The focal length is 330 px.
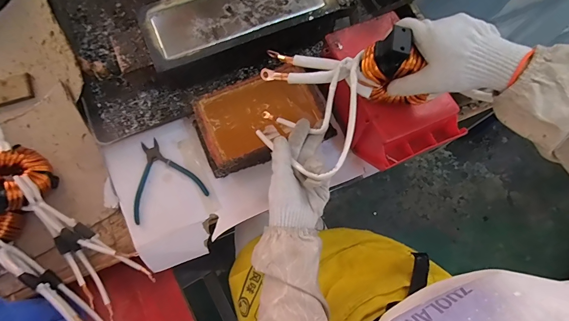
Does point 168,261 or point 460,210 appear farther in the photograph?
point 460,210

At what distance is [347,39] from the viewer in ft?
1.78

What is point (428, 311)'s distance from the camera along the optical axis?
279 millimetres

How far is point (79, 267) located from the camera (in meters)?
0.54

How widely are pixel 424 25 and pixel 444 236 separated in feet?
3.85

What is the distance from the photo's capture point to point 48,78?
0.64 meters

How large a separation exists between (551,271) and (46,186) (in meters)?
1.66

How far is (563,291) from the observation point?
23.5cm

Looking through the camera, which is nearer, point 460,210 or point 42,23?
point 42,23

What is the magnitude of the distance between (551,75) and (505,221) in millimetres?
1278

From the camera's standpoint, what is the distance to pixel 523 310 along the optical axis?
0.782 ft

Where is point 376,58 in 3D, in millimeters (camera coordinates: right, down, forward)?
(114, -125, 404)

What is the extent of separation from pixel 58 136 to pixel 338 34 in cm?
54.3

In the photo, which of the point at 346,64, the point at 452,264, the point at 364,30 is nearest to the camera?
the point at 346,64

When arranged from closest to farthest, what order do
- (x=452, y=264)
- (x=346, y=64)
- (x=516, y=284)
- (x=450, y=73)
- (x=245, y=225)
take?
(x=516, y=284)
(x=450, y=73)
(x=346, y=64)
(x=245, y=225)
(x=452, y=264)

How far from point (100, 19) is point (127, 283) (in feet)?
1.73

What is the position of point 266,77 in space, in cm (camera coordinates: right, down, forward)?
(-2.9, -13.3, 52.8)

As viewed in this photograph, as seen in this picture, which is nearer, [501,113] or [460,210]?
[501,113]

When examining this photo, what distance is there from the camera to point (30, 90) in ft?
2.10

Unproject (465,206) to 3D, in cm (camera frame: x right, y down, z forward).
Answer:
(75.5, 19.2, 137.4)

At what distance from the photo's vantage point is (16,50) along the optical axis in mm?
659

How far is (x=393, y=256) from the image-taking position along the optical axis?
55.5 cm

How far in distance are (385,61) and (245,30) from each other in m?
0.28
